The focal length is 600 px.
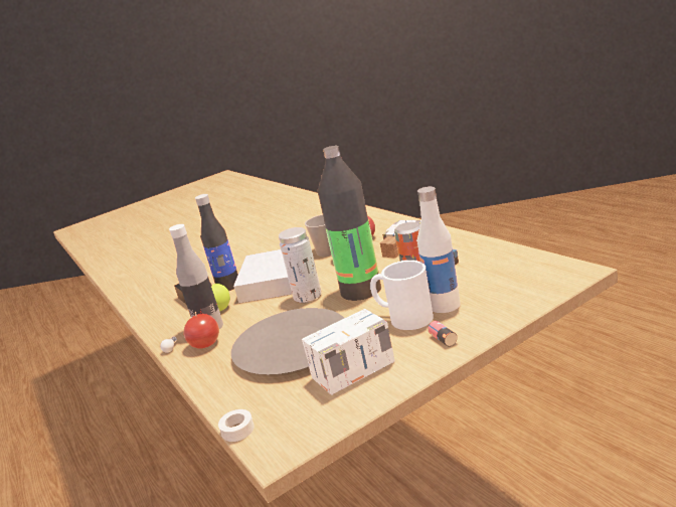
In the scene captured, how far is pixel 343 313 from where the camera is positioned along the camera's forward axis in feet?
3.889

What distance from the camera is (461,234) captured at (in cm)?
142.4

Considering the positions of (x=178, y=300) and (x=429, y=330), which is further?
(x=178, y=300)

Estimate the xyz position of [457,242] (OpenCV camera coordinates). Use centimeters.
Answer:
(27.3, -2.4, 138.6)

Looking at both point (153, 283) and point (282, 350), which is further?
point (153, 283)

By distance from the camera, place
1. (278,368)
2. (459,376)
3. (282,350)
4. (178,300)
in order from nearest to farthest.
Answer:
(459,376)
(278,368)
(282,350)
(178,300)

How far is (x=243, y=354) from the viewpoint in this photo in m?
1.091

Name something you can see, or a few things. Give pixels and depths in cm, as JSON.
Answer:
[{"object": "box", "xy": [263, 278], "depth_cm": 131.4}, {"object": "jar", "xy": [300, 265], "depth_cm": 121.9}, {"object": "plate", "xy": [280, 340], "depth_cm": 112.8}, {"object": "mug", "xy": [405, 295], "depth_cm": 105.2}]

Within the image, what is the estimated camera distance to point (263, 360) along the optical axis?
3.521 ft

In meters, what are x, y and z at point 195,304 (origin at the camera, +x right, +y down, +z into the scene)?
(-0.288, 0.103, 1.188)

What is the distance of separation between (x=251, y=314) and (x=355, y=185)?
1.175 ft

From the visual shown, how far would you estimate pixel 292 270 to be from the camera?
1.226 metres

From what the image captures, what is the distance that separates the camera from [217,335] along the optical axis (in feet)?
3.809

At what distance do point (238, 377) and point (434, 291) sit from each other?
38.5 centimetres

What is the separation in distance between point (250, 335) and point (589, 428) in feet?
4.182

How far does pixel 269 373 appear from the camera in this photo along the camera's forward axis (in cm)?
100.7

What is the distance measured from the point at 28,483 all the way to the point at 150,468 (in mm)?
491

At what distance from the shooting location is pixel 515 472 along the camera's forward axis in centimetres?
179.5
